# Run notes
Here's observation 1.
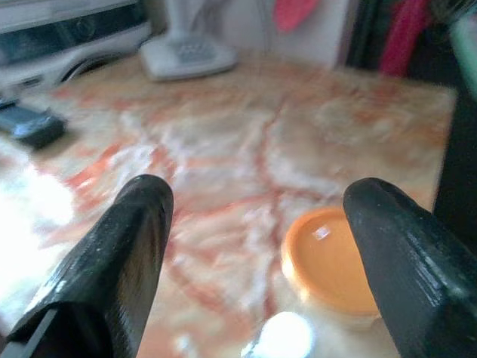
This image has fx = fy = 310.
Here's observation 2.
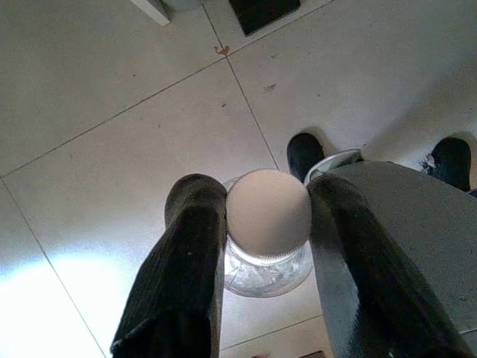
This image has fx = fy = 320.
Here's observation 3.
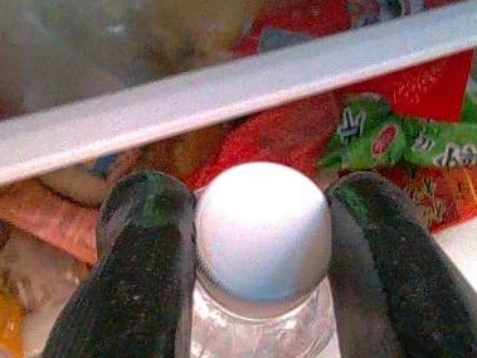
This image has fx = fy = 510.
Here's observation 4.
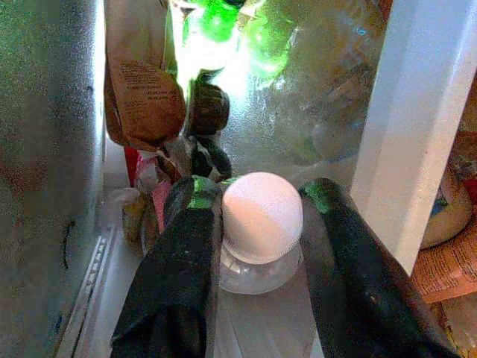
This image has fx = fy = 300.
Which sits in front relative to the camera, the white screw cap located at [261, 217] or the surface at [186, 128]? white screw cap located at [261, 217]
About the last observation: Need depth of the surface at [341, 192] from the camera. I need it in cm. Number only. 8.6
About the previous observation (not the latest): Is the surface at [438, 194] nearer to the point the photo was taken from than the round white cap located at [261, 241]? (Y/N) N
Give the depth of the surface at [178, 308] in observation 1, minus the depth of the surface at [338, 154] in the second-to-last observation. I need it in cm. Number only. -8.4
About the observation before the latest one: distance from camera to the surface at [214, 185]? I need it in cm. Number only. 9.9
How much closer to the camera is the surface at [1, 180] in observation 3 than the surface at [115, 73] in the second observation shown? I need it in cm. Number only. 41.4
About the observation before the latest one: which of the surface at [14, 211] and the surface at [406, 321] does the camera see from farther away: surface at [14, 211]
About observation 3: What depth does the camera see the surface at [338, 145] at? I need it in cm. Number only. 42.0
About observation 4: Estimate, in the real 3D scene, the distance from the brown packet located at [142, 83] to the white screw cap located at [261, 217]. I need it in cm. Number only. 24.7
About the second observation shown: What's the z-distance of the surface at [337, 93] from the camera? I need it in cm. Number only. 61.2
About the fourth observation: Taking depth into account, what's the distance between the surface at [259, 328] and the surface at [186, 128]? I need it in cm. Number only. 22.4
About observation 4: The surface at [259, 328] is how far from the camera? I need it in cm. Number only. 27.3
